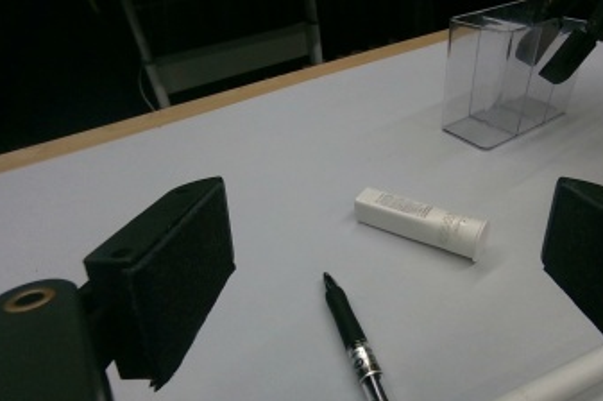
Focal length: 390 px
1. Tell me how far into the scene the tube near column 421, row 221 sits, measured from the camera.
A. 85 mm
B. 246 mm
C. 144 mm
B.
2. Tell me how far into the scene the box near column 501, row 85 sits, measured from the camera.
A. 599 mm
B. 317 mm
B.
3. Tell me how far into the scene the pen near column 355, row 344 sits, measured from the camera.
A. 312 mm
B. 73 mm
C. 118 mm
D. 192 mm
D.
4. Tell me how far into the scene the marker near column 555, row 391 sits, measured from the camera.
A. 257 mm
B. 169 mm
B.
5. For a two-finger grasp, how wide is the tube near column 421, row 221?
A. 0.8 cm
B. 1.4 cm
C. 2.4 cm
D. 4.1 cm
C.
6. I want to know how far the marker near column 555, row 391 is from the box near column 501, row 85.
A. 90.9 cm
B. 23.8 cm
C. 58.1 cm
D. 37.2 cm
B.
